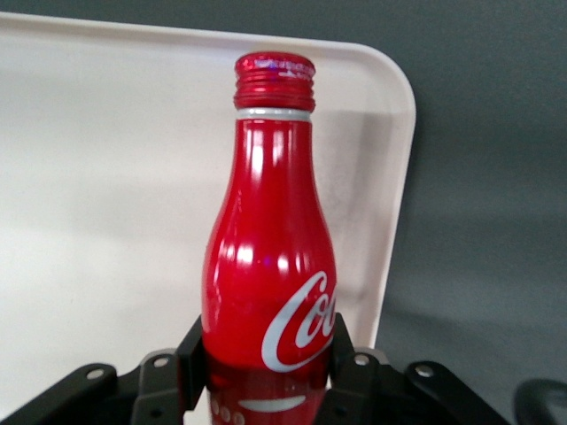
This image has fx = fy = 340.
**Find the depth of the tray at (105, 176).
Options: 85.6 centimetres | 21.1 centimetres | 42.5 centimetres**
21.1 centimetres

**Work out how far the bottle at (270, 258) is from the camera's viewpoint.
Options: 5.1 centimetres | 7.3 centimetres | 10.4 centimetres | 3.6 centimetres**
10.4 centimetres

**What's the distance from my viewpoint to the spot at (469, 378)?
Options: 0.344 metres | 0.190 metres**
0.190 metres

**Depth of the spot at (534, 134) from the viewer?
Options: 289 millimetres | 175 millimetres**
175 millimetres

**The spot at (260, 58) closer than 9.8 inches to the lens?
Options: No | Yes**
Yes

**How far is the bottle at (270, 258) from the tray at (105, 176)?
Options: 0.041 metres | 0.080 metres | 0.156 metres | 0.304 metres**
0.156 metres

